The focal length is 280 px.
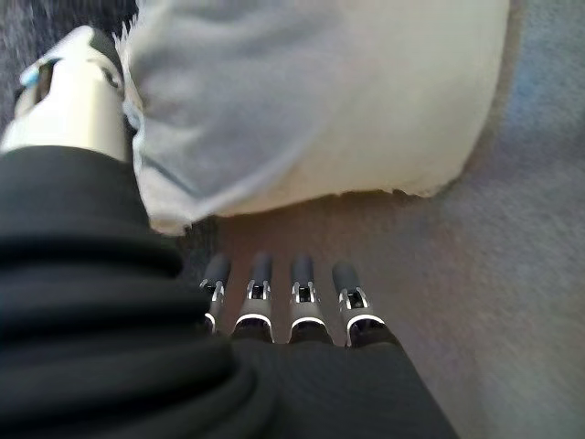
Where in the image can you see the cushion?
(320, 101)

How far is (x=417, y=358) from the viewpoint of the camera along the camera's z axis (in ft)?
1.27
